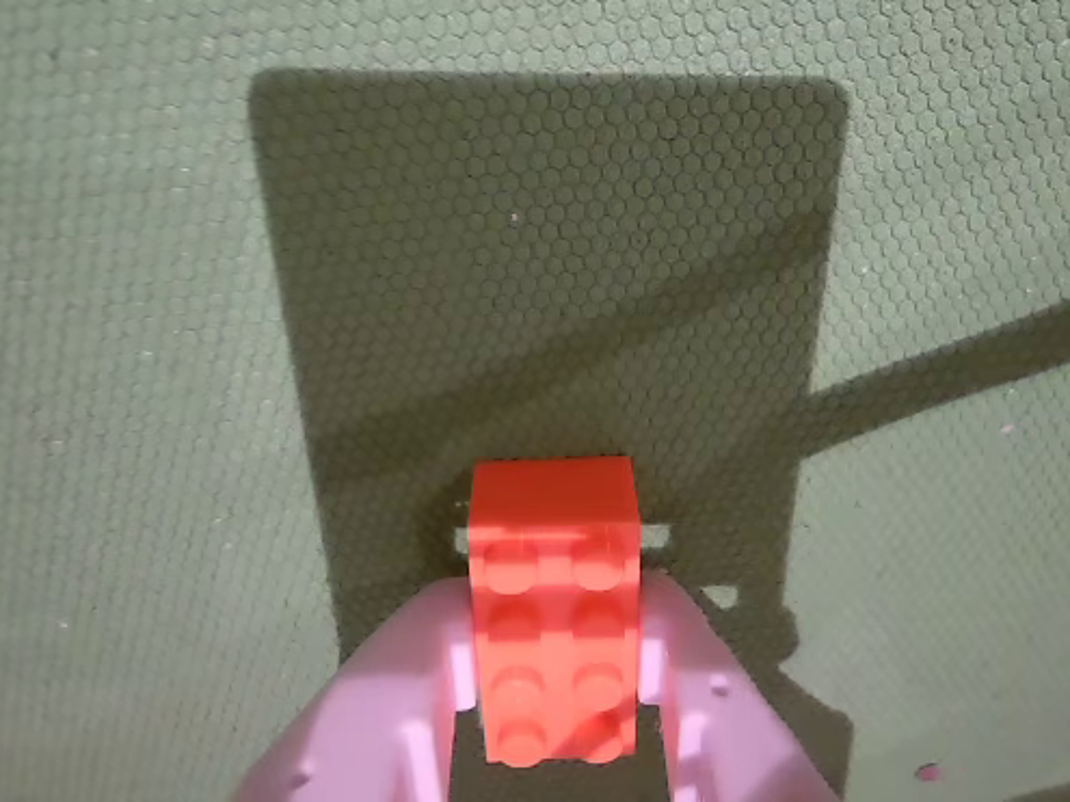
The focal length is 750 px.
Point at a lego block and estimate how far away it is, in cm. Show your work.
Position in the image: (554, 522)
Edges: (474, 616), (638, 608)
Size in pixels = √((638 - 474)² + (616 - 608)²) = 164 px
Actual size ≈ 1.9 cm
Distance from the camera = focal length × actual size / size in pixels = 750 × 1.9 / 164 = 8.7 cm
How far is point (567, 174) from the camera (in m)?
0.078
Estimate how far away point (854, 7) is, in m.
0.071
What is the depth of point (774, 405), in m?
0.090
